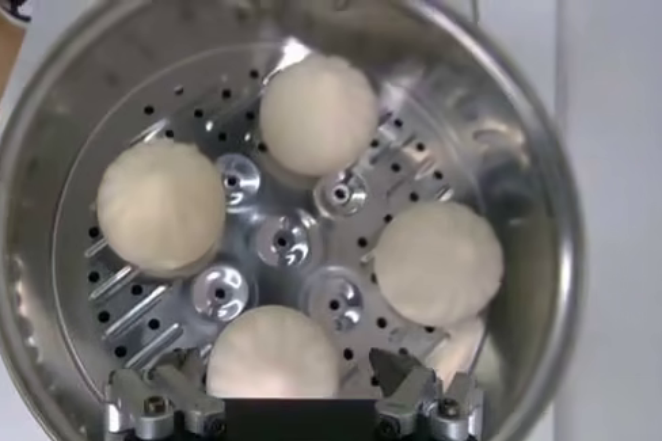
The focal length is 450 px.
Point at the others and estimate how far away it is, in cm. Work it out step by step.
Location: (160, 204)
Opposite edges: (145, 270), (177, 142)
Apparent size = sqrt((177 - 145)**2 + (270 - 142)**2) = 132 px
Physical size ~ 7.6 cm
Distance = focal length * physical size / apparent size = 450 * 7.6 / 132 = 25.9 cm
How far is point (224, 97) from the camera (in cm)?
30.3
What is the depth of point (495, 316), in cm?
26.9
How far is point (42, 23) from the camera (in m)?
0.478
